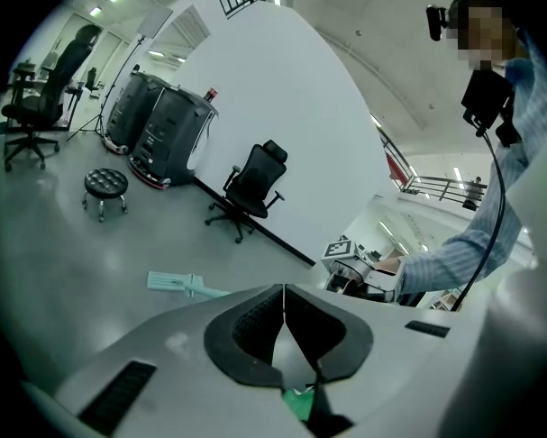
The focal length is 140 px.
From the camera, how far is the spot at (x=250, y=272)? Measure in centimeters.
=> 128.1 cm
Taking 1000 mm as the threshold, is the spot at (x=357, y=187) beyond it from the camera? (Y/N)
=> Y
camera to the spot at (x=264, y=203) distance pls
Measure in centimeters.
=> 196.1 cm
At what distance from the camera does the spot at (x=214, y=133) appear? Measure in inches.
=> 65.3 in
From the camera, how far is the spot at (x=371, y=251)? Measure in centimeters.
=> 647.6 cm
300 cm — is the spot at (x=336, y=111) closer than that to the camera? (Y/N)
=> Y
